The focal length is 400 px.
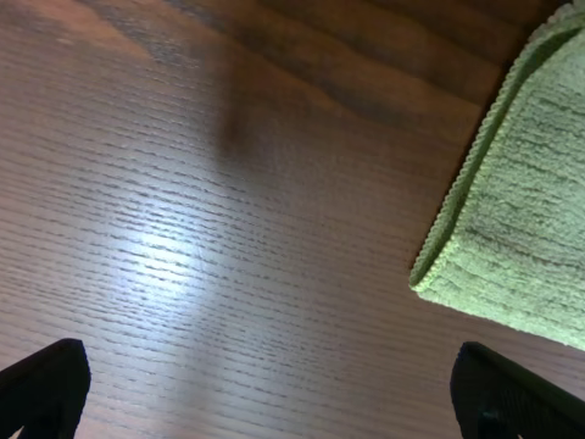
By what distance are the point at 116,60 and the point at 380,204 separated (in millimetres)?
115

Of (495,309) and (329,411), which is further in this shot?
(329,411)

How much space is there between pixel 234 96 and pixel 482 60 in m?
0.09

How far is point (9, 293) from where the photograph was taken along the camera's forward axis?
6.66 inches

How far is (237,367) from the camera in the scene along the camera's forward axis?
0.19m

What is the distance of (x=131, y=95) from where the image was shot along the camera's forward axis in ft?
0.47

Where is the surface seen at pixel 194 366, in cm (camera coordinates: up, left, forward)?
(-7.0, 4.7, 18.6)

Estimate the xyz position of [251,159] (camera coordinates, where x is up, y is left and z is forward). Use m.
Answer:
(0.024, 0.016, 0.155)

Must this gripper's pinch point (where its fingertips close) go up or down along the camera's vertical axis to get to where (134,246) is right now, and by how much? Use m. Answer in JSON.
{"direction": "up", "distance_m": 0.022}

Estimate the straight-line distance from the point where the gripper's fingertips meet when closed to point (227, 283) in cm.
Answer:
8.0

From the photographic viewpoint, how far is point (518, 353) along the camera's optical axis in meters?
0.19

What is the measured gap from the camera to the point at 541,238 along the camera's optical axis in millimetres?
158

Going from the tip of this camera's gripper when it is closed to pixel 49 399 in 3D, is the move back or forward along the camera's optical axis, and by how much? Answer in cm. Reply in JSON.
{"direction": "back", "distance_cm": 1.8}

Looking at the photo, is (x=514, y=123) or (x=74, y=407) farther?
(x=514, y=123)

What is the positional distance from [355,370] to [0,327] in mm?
168

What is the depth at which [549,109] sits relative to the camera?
0.15 metres

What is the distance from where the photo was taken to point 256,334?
18.2 cm

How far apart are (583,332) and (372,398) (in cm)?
9.5

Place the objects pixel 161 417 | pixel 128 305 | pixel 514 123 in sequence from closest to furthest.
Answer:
pixel 514 123 → pixel 128 305 → pixel 161 417

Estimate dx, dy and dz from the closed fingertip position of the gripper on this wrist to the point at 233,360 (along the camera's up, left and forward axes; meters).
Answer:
(-0.033, 0.021, 0.091)

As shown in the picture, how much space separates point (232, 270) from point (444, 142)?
10.0 cm

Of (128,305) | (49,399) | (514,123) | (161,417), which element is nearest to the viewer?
(49,399)

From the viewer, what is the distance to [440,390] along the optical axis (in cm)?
19.7

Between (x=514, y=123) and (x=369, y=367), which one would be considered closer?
(x=514, y=123)

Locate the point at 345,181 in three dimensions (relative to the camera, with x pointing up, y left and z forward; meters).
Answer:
(0.015, -0.021, 0.159)

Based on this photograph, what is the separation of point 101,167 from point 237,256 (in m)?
0.07

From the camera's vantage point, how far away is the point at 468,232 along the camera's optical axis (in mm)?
155
